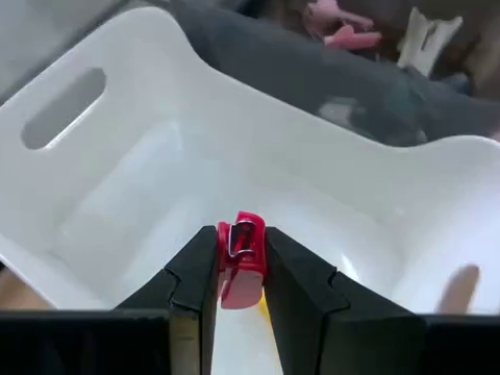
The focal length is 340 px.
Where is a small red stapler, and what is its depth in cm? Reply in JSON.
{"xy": [241, 273], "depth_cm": 9.2}
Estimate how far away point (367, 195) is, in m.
0.178
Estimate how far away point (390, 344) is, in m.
0.040
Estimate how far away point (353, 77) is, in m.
0.153
